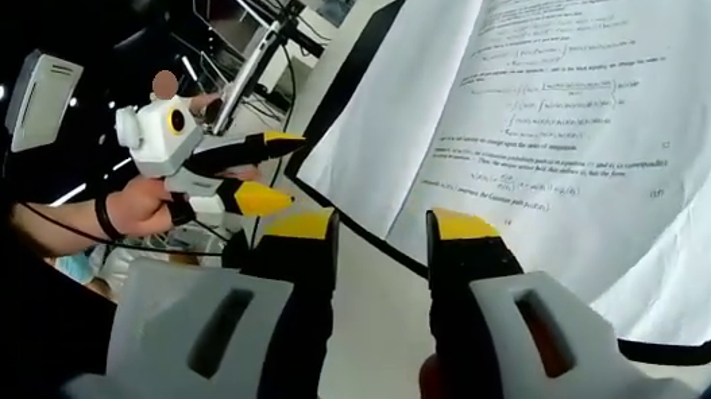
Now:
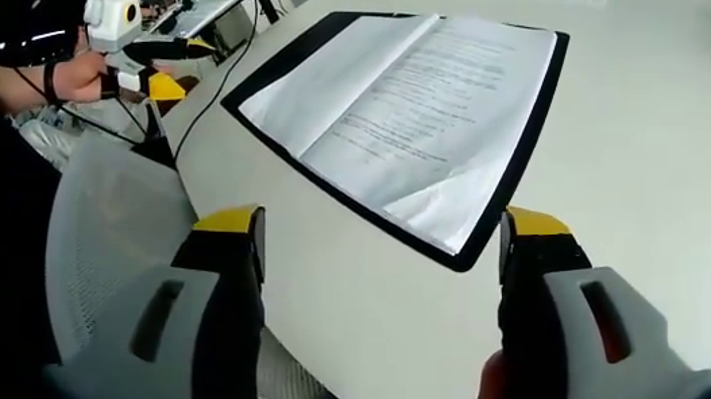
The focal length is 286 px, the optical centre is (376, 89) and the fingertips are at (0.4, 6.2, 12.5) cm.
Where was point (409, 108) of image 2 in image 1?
[541, 85]
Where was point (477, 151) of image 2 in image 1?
[708, 110]
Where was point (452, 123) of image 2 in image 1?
[630, 79]
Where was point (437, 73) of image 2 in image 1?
[551, 9]
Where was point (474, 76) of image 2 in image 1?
out of view
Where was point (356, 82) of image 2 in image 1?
[438, 78]
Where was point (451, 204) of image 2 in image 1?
[700, 260]
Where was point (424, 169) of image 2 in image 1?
[628, 199]
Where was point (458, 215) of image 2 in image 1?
out of view
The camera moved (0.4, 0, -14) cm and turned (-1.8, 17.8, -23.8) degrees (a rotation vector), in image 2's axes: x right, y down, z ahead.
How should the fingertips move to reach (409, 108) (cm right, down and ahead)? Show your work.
In image 1: (541, 85)
Lens distortion: too large to triangulate
Depth ≈ 29.1 cm
Right of the camera = (x - centre x) × depth / focal length = (409 - 376) × 29.1 / 286 = 3.4 cm
Down from the camera = (y - centre y) × depth / focal length = (108 - 89) × 29.1 / 286 = 1.9 cm
Offset = (right, down, depth) - fingertips = (3.4, 1.9, 29.1) - (0.4, 6.2, 12.5) = (3.0, -4.3, 16.6) cm
Is that point where the fingertips would close? no
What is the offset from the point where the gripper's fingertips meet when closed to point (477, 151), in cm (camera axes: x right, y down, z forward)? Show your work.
In image 1: (708, 110)
Lens distortion: too large to triangulate
Depth ≈ 22.4 cm
Right of the camera ≈ 8.4 cm
Down from the camera ≈ 5.1 cm
Offset = (right, down, depth) - fingertips = (8.4, 5.1, 22.4) - (0.4, 6.2, 12.5) = (8.0, -1.1, 9.9) cm
Is that point where the fingertips would close? no
